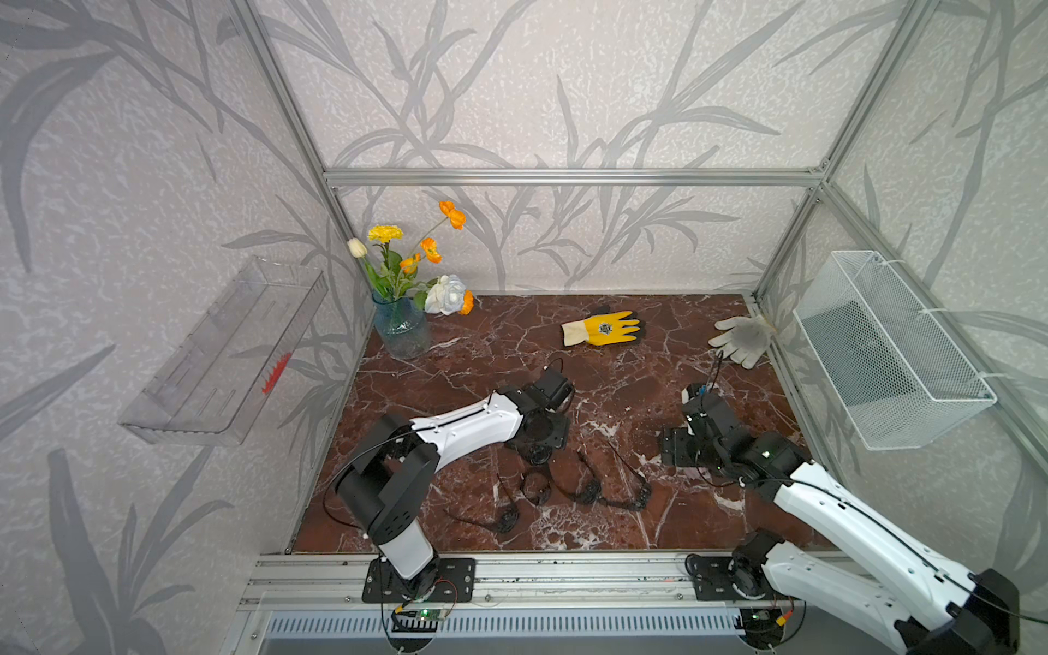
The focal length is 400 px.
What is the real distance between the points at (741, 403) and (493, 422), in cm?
69.7
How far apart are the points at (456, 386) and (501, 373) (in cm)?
11.8
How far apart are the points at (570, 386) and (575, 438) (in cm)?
25.1
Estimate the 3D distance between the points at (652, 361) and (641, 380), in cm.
6.8
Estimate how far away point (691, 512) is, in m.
0.84
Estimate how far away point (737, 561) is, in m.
0.67
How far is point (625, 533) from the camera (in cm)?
80.8
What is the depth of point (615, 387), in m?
1.03
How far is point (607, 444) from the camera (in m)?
0.92
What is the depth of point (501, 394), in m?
0.64
